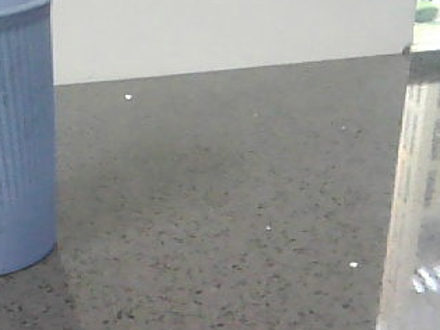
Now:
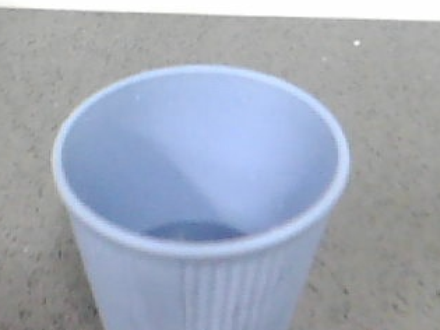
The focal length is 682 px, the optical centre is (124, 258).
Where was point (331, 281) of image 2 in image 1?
[112, 193]
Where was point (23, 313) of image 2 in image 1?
out of view
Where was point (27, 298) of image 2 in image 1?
out of view
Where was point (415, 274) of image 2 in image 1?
[176, 181]
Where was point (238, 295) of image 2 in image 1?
out of view
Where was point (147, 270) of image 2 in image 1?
out of view
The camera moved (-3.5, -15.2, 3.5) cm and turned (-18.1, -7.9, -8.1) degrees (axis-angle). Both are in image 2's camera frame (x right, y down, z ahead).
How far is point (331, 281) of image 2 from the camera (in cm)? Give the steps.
Same point in image 1: (112, 193)
Lens distortion: small
Corrected for the turn = (112, 193) rotated by (18.1, 7.9, 8.1) degrees = (237, -34)
Shift in y = -34 - 281 = -315 px
Pixels from centre = -34 - 258 = -292 px
Depth = (focal length · move down - pixels from centre · move ahead) / shift = (682 · (-15.2) - (-292) · 3.5) / (-315) = (-10366.4 - (-1022)) / (-315) = -9344.4 / (-315) = 29.7 cm
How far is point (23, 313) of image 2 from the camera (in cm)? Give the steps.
Same point in image 1: out of view, so can't triangulate
Depth by eye ≈ 29.3 cm
